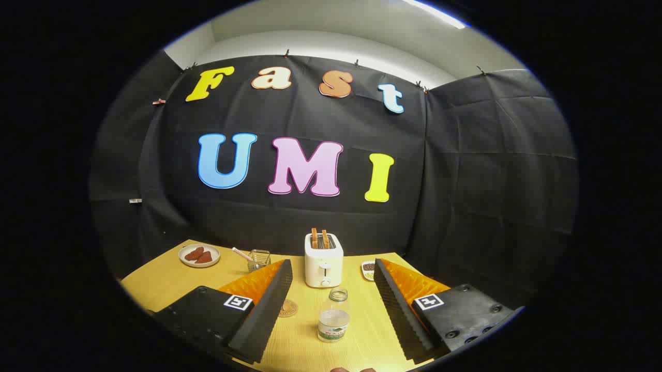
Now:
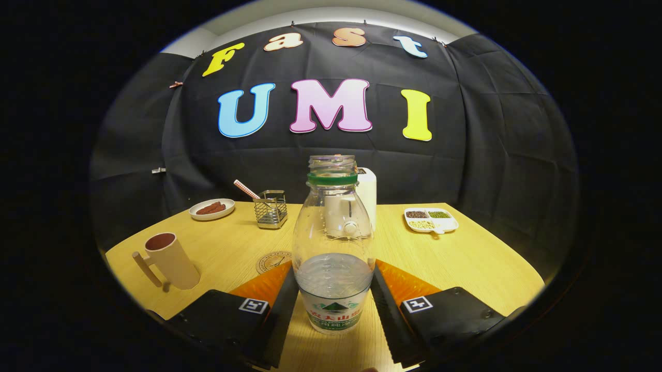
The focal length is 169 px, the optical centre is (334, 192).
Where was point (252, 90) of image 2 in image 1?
[234, 138]
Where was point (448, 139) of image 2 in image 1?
[403, 197]
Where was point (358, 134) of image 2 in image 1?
[327, 198]
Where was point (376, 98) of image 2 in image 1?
[347, 162]
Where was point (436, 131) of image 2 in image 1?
[394, 192]
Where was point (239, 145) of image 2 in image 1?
[218, 194]
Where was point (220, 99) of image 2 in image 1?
[201, 140]
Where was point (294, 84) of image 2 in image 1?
[275, 141]
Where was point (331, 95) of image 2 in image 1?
[307, 159]
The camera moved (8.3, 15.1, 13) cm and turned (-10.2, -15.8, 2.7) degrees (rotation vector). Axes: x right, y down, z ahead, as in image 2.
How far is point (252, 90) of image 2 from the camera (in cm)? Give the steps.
In image 1: (234, 138)
Lens distortion: too large to triangulate
Depth by eye ~ 57.9 cm
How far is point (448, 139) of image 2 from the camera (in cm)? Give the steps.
In image 1: (403, 197)
Lens distortion: too large to triangulate
Depth by eye ~ 61.8 cm
